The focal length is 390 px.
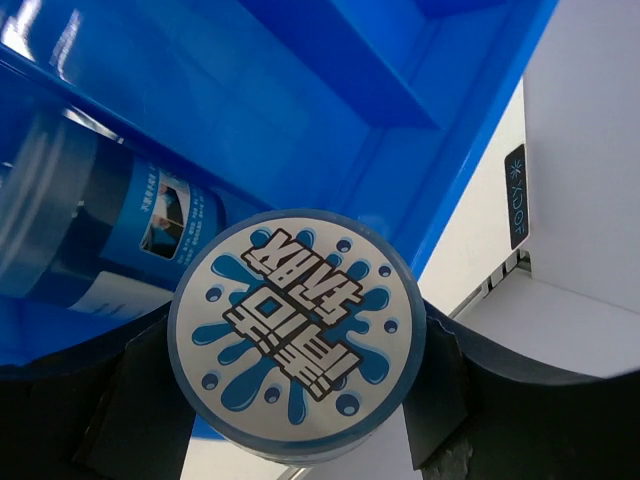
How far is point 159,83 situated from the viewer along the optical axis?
17.9 centimetres

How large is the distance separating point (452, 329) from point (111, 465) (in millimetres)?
78

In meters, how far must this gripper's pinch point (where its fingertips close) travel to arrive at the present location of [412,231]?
0.081

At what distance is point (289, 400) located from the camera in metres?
0.081

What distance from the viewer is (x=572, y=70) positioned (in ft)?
1.040

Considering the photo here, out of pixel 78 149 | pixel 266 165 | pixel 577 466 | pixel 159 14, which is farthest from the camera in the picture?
pixel 266 165

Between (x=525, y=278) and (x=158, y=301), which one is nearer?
(x=158, y=301)

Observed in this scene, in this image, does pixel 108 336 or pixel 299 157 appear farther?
pixel 299 157

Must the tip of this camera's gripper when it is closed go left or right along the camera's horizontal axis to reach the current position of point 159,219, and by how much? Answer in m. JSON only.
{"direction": "left", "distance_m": 0.050}

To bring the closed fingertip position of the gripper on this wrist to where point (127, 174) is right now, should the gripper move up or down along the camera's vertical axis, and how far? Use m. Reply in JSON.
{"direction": "up", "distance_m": 0.041}

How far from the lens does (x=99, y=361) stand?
0.072m

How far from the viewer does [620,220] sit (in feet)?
1.164

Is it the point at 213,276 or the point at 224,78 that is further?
the point at 224,78

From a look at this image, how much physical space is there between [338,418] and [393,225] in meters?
0.146

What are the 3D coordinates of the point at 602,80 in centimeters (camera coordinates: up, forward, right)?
(13.0, 30.5, 22.2)

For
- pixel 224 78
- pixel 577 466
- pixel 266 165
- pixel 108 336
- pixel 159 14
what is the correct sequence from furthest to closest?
pixel 266 165 → pixel 224 78 → pixel 159 14 → pixel 108 336 → pixel 577 466

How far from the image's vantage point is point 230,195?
209 mm

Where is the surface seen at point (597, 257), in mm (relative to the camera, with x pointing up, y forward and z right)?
(-12, 393, 281)

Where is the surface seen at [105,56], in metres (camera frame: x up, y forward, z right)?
(0.080, 0.164, -0.091)

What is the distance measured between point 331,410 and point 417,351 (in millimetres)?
23

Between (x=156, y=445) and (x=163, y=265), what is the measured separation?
0.218ft

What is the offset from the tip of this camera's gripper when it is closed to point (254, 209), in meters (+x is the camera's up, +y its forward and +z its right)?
(0.037, 0.072, -0.031)

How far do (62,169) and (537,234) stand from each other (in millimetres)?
451

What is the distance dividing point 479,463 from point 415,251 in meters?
0.138

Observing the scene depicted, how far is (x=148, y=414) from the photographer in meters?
0.083

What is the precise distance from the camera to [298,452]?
0.251 ft

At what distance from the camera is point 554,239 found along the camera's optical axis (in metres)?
0.421
